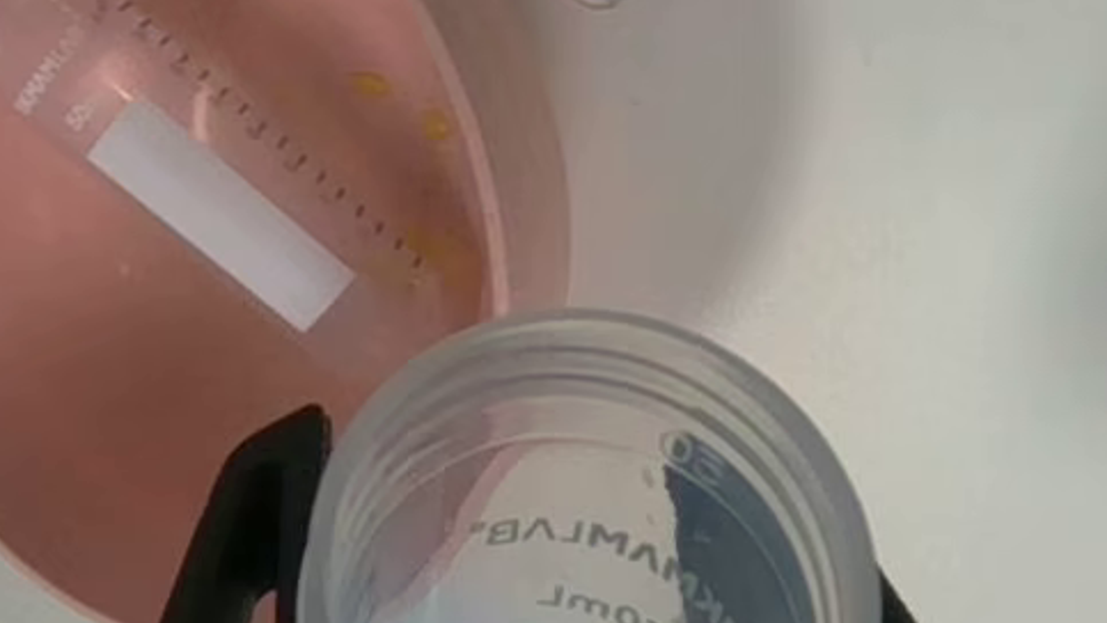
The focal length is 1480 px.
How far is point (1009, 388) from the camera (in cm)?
25.8
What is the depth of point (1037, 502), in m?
0.263
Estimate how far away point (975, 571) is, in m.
0.274
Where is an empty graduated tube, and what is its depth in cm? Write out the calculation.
Position in the image: (168, 136)
Edges: (151, 211), (249, 93)
Size in pixels = sqrt((249 - 151)^2 + (211 - 93)^2) = 153 px
Real size: about 2.9 cm
Distance from the camera = focal length * real size / size in pixels = 1480 * 2.9 / 153 = 28.1 cm
